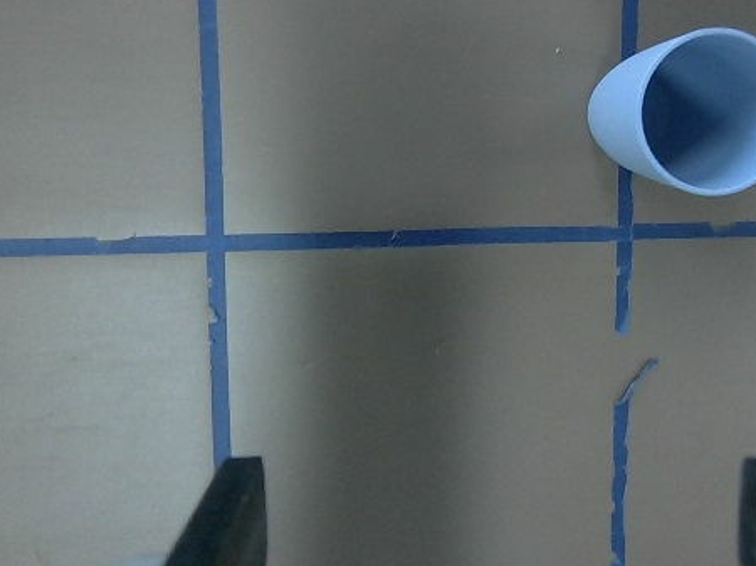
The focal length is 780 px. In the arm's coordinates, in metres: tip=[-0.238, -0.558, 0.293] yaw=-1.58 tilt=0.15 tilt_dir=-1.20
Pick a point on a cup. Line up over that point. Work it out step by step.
Cup: pixel (694, 111)
Going straight down, the gripper lands at: (390, 268)
Error right in the picture ≈ 0.173 m
Error up in the picture ≈ 0.088 m
Picture right, in the arm's axes = (cos(yaw), sin(yaw)) = (cos(-1.58), sin(-1.58)) = (-0.009, -1.000)
Picture up, in the arm's axes = (-sin(yaw), cos(yaw)) = (1.000, -0.009)
Move = error right × picture right + error up × picture up = 0.173 × (-0.009, -1.000) + 0.088 × (1.000, -0.009) = (0.086, -0.174) m
Target = tip + move = (-0.238, -0.558) + (0.086, -0.174) = (-0.152, -0.732) m
Length of the move = √(0.086² + (-0.174)²) = 0.194 m
Lined up already (within 0.02 m)? 0.194 ≥ 0.02, so no
